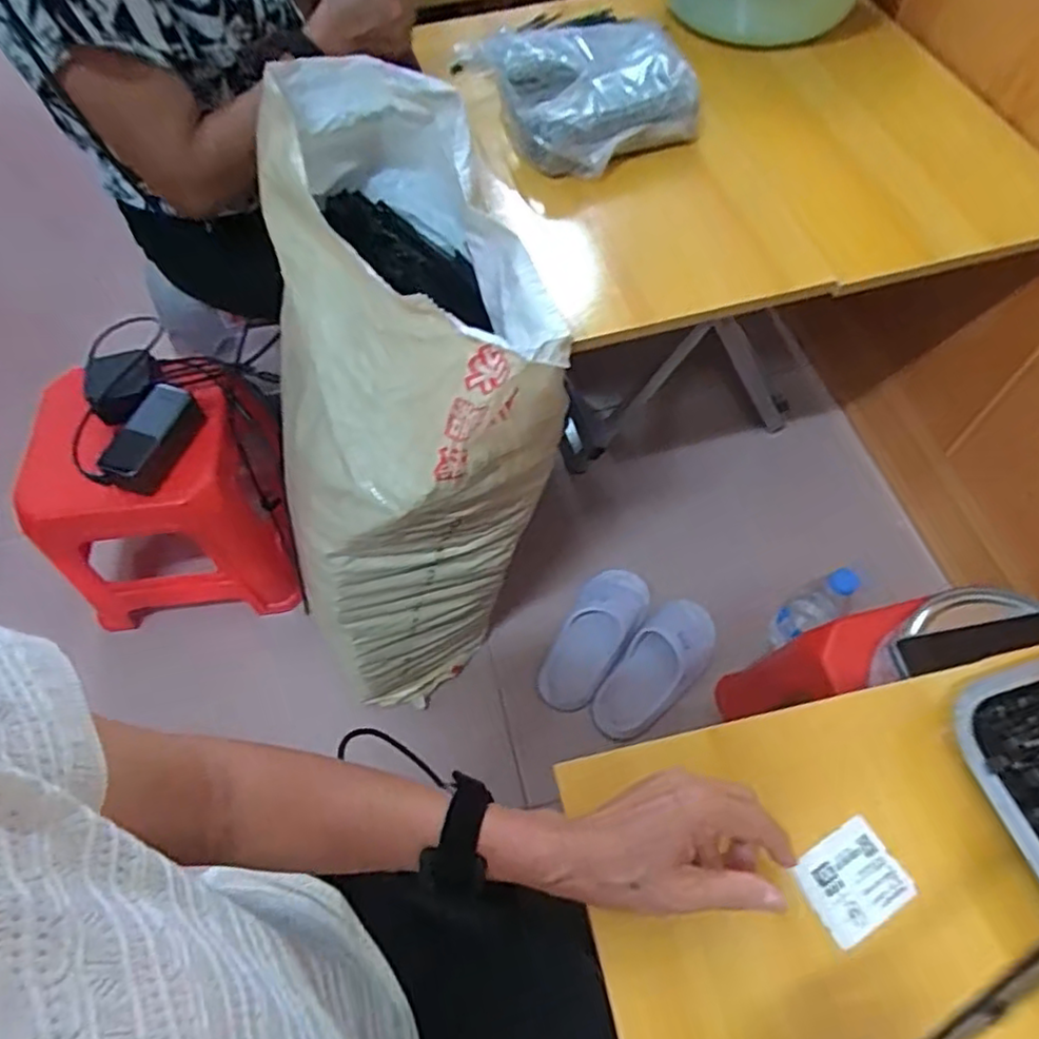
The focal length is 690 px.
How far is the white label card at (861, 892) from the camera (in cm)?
40.5
